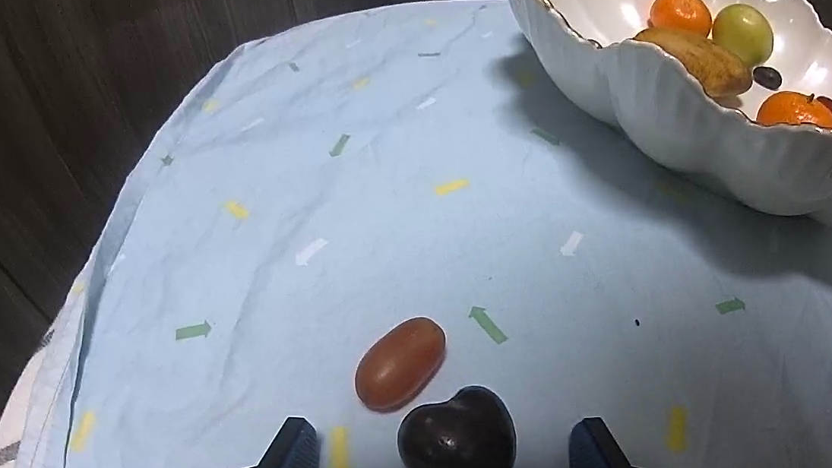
- For the red-brown oval fruit located at 408,355 to end up at the white scalloped bowl located at 598,26, does it shift right or left?
A: right
B: left
- A
- Tell me if the white scalloped bowl located at 598,26 is up or down from the red-brown oval fruit located at 408,355 in this photo.
A: down
B: up
- B
- Which way, closer to the camera or farther from it, must the red-brown oval fruit located at 408,355 be carried to arrive at the white scalloped bowl located at 598,26?
A: farther
B: closer
- A
- So the gripper opens to 0.3 inches. Is the red-brown oval fruit located at 408,355 too wide for it?
A: No
B: Yes
- B
